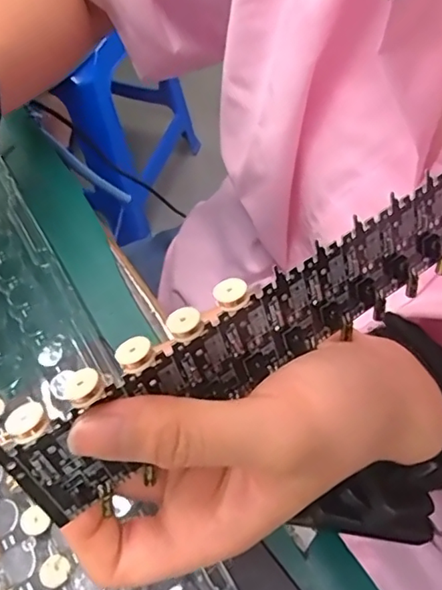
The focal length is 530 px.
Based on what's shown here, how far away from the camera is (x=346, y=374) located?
0.539 feet

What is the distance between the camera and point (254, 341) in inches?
6.60

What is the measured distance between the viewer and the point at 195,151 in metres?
1.26

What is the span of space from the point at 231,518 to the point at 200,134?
1200 millimetres

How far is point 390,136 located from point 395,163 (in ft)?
0.04

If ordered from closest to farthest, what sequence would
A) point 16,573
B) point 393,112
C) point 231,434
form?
point 231,434, point 16,573, point 393,112

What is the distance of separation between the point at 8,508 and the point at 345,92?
22.1 centimetres

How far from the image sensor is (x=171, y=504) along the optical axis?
0.563 feet

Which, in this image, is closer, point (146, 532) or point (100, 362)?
point (146, 532)

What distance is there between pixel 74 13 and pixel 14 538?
0.909ft

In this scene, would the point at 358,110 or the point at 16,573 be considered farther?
the point at 358,110

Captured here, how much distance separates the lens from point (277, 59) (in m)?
0.24

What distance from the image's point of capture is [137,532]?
170mm

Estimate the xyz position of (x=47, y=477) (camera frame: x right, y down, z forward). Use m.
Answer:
(-0.047, 0.049, 0.148)

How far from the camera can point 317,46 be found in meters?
0.21

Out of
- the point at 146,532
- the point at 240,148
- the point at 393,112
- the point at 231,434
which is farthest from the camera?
the point at 240,148

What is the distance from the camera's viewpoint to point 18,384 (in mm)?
234

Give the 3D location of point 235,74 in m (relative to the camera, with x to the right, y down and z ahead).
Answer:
(0.008, -0.119, 0.282)

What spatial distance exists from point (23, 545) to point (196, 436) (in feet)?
0.34

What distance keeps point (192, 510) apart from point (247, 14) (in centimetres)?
21.6

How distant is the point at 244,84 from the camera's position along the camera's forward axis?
27.9 centimetres

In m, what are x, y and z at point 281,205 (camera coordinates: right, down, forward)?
(0.033, -0.050, 0.293)

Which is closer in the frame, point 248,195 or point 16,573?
point 16,573
